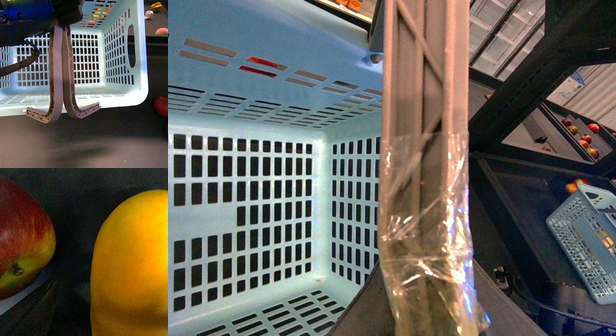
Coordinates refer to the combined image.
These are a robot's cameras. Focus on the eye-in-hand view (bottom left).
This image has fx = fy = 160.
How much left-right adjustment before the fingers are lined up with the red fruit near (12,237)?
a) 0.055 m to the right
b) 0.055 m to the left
b)
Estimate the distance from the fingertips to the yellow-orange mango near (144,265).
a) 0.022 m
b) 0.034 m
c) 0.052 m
b)
